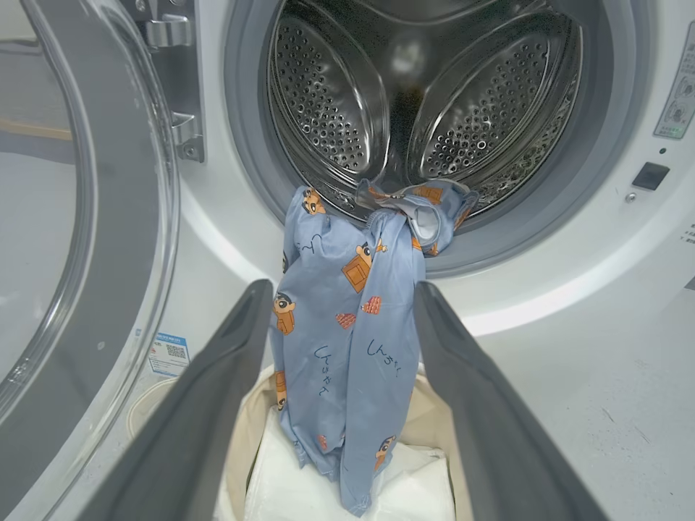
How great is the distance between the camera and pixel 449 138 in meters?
0.652

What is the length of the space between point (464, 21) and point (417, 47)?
0.078 meters

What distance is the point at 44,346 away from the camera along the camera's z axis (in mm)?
234

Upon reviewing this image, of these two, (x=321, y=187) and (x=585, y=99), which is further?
(x=321, y=187)

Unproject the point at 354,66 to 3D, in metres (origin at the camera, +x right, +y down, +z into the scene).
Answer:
(0.012, -0.330, 0.598)

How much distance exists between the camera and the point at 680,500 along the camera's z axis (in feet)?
1.794

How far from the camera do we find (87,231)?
0.233 meters

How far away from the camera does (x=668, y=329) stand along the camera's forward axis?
0.857 meters

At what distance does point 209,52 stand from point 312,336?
28.2cm

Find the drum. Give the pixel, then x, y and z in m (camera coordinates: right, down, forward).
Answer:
(326,109), at (-0.038, -0.279, 0.653)

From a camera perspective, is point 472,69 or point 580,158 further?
point 472,69

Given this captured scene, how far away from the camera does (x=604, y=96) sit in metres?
0.262

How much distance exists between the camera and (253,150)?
12.86 inches

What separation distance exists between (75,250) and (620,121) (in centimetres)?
40.4

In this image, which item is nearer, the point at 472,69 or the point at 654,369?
the point at 472,69

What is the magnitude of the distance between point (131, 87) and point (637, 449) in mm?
881

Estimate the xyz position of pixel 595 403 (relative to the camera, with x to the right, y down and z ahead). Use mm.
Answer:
(477, 276, 670)

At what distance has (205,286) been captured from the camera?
0.421 meters
